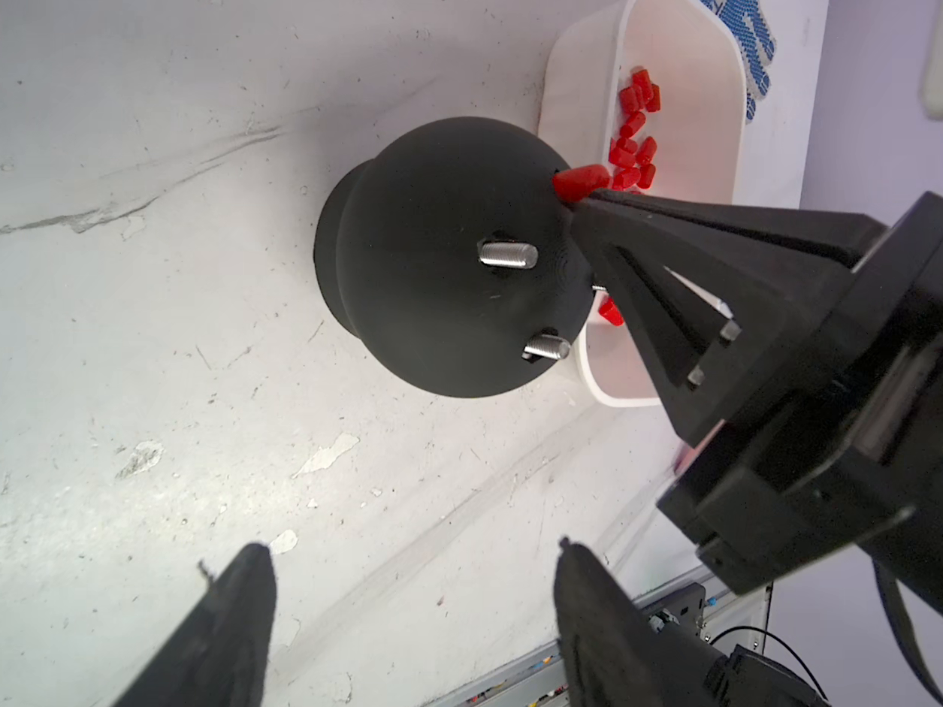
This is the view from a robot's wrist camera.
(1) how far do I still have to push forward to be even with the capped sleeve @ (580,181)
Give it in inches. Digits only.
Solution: 5
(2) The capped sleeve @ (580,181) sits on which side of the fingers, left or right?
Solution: right
